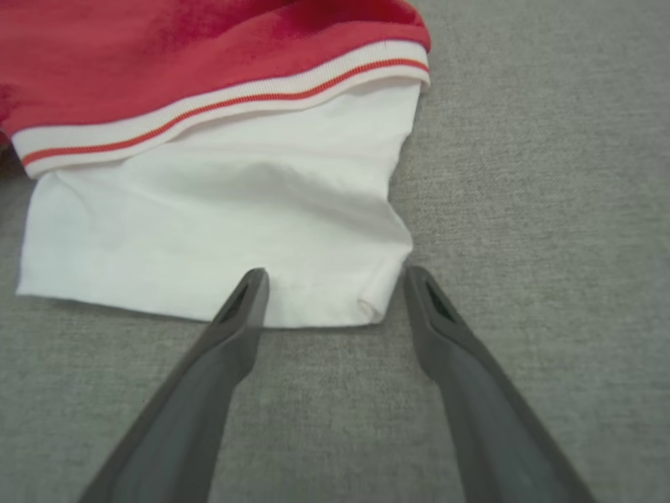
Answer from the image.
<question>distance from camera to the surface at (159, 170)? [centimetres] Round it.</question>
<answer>12</answer>
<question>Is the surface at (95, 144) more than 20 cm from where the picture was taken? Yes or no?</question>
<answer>no</answer>
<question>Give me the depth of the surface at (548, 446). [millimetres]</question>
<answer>58</answer>
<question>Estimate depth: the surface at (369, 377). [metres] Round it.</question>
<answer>0.09</answer>
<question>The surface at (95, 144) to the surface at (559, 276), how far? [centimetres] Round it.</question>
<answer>16</answer>
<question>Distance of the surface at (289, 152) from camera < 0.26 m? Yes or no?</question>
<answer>yes</answer>
